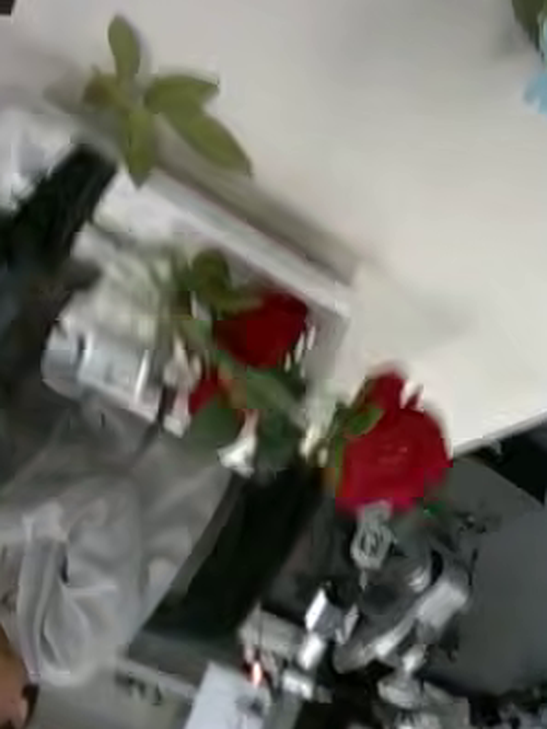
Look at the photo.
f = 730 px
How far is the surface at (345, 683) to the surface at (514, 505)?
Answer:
Around 81 centimetres.
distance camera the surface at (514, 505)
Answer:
That's 238 centimetres.
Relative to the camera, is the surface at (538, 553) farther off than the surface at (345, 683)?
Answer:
Yes
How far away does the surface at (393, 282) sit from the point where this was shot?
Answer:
The camera is 64 centimetres from the surface at (393, 282).
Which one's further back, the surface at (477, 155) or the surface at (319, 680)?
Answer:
It's the surface at (319, 680).
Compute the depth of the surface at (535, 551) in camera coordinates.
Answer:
320 centimetres from the camera.
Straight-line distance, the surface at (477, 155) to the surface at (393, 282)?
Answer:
17 centimetres
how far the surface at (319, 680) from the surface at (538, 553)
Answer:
roughly 157 centimetres
